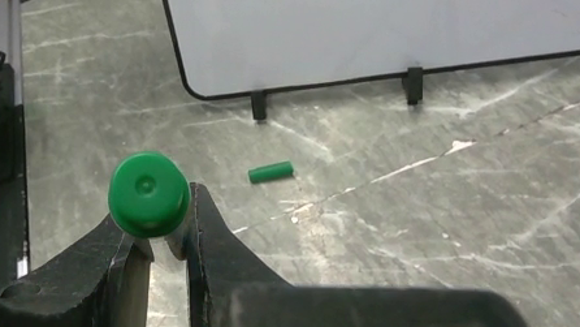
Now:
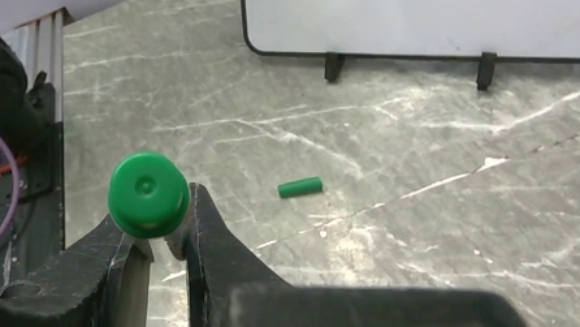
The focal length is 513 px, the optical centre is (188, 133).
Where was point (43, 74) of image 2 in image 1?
[1, 55]
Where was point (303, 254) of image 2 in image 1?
[275, 241]
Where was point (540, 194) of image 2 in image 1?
[505, 177]
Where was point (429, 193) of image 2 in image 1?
[399, 177]
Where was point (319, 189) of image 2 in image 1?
[290, 174]
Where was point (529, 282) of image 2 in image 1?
[496, 264]
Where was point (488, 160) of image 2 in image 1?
[455, 144]
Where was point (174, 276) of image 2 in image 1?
hidden
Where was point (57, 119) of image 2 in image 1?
[17, 102]
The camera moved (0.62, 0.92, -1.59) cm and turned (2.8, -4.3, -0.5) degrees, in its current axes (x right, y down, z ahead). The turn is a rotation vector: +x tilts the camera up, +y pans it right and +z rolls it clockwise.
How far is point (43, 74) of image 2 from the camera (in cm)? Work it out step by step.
In image 1: (1, 55)
Lens distortion: small
With the camera's turn undone = (1, 55) rotated by (-2.8, 4.3, 0.5) degrees = (45, 81)
Parallax in y = 81 − 74 = 7 px, too small to triangulate
Depth by eye ≈ 74.9 cm
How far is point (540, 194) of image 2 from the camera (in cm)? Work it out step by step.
In image 1: (505, 177)
Lens distortion: small
With the camera's turn undone = (505, 177) rotated by (-2.8, 4.3, 0.5) degrees = (562, 208)
Parallax in x = 562 − 540 = 22 px
Pixels from centre = 562 − 188 = 374 px
Depth = (focal length × move right − pixels from centre × move ahead) ÷ parallax = (513 × 0.62 − 374 × (-1.59)) ÷ 22 = (318.06 − (-594.66)) ÷ 22 = 912.72 ÷ 22 = 41.5 cm
